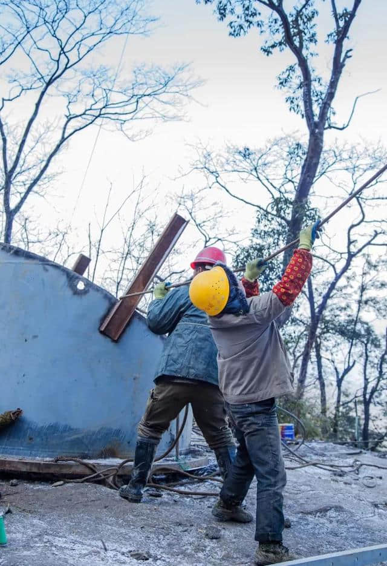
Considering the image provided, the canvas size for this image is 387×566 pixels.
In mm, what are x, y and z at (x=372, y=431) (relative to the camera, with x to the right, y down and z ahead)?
(6621, 5471, 19359)

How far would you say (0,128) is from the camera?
1539cm

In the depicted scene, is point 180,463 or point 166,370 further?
point 180,463

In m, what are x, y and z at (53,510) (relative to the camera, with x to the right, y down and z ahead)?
(-0.83, 1.35, 3.13)

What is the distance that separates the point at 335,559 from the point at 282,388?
2.78 feet

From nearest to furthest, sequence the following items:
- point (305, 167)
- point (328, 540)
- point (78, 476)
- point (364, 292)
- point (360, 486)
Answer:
point (328, 540), point (78, 476), point (360, 486), point (305, 167), point (364, 292)

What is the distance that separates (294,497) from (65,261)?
39.1 ft

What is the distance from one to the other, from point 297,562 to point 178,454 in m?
2.17

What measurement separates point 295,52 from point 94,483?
15366 mm

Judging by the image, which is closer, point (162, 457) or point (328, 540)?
point (328, 540)

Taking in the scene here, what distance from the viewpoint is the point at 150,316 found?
378 cm

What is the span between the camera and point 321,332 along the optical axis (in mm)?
18016

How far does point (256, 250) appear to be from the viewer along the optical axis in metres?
12.8

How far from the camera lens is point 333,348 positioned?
19078 mm

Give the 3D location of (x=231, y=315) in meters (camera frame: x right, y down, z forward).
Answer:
(0.21, 0.18, 2.89)

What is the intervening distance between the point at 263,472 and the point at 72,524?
1.10 metres

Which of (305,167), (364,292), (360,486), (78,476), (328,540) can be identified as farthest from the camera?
(364,292)

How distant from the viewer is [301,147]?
16344 mm

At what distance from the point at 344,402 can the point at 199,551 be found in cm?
1657

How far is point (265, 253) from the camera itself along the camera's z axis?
12875 mm

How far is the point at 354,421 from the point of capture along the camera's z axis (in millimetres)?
18156

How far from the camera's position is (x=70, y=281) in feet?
13.1

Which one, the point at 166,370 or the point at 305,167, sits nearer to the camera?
the point at 166,370
